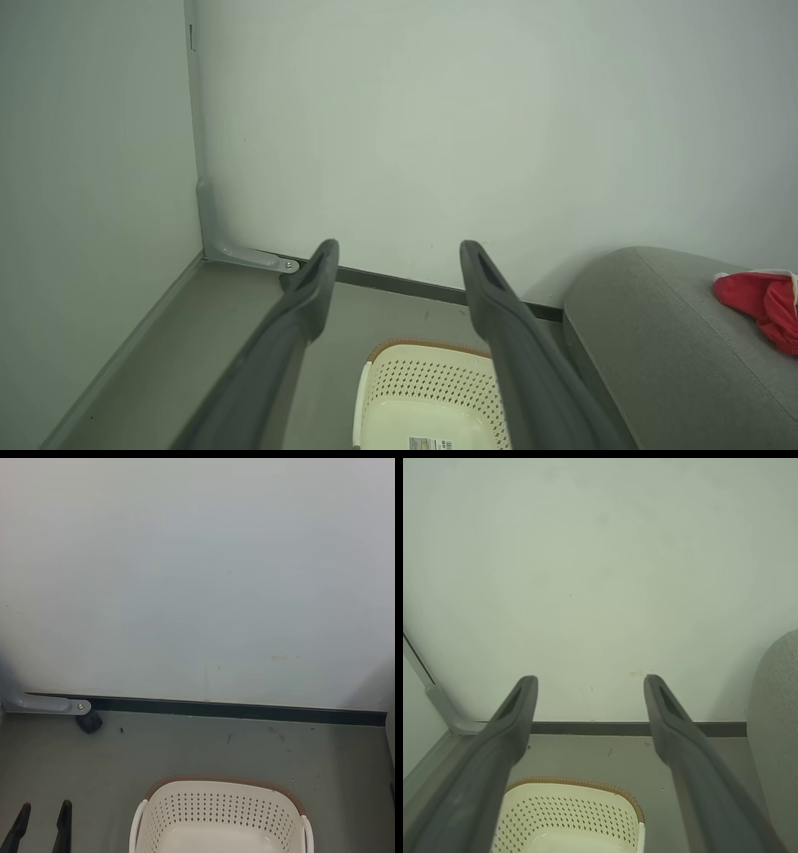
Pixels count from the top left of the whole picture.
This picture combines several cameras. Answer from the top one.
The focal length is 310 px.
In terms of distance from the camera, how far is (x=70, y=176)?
0.33 metres

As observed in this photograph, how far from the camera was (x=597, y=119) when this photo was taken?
58.1 cm

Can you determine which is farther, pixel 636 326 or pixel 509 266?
pixel 509 266

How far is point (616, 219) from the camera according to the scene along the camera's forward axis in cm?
70.3

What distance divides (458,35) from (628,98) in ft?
1.14

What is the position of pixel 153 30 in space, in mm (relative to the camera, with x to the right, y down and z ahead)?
(-352, -296, 399)

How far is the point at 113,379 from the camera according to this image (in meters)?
0.45

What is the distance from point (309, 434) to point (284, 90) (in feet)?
2.04

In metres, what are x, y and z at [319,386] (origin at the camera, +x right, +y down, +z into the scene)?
(-0.159, 0.286, 0.582)

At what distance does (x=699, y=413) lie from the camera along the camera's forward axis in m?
0.43

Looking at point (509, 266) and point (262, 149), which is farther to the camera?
point (509, 266)

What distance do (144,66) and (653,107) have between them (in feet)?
2.86

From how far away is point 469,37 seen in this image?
1.676ft

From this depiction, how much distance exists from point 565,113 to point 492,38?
203 millimetres

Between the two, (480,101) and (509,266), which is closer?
(480,101)

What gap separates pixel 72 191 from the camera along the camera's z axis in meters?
0.34

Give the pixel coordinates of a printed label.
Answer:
(431, 443)

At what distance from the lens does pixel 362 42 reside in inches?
20.30
